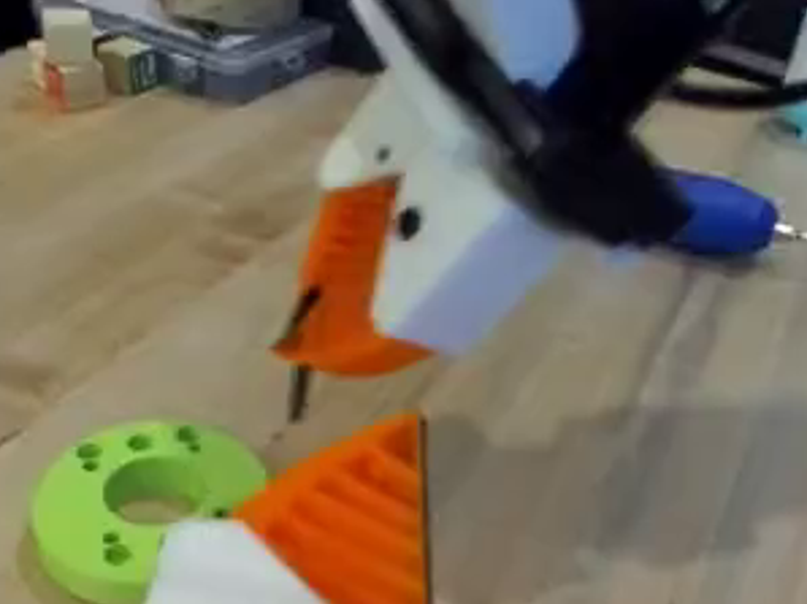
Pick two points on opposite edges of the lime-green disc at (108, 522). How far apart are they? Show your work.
True span ~ 8.4 cm
Edges: (51, 577), (206, 429)
Span in the image = sqrt((206 - 51)**2 + (577 - 429)**2) = 214 px
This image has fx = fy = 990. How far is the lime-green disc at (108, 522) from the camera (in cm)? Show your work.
Distance = focal length * true span / span in the image = 990 * 8.4 / 214 = 38.9 cm
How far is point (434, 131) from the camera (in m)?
0.27
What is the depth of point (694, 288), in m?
0.58
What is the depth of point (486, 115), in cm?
25.3
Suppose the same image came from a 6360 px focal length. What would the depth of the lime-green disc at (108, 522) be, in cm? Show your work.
Distance = focal length * true span / span in the image = 6360 * 8.4 / 214 = 249.6 cm
